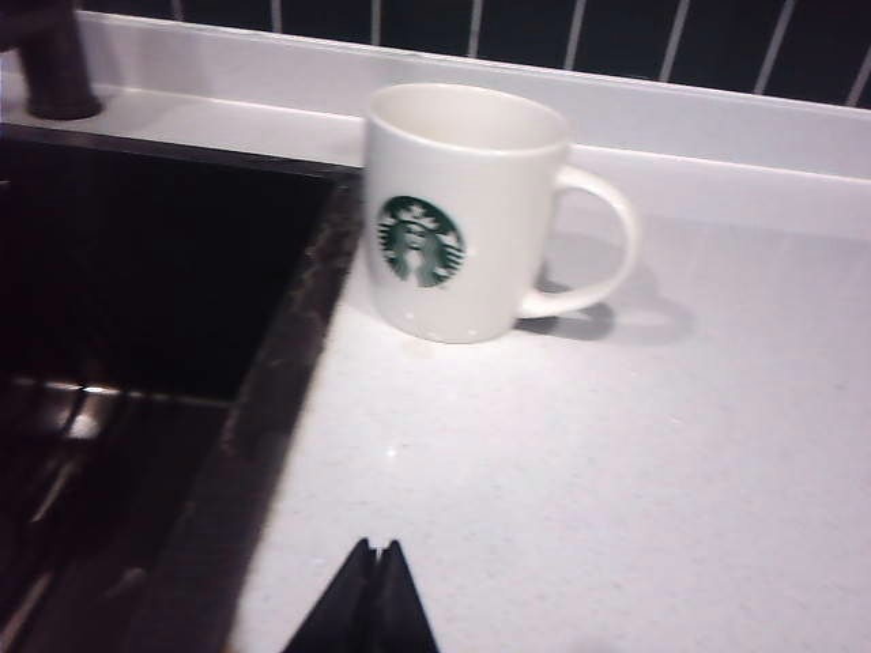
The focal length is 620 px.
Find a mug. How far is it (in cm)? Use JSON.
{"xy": [467, 170], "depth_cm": 22.6}
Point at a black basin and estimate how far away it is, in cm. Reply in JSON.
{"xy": [170, 272], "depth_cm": 44.5}
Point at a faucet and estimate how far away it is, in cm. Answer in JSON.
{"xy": [37, 27], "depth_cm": 39.4}
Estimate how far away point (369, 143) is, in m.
0.248
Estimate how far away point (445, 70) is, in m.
0.487
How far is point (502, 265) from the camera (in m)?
0.255
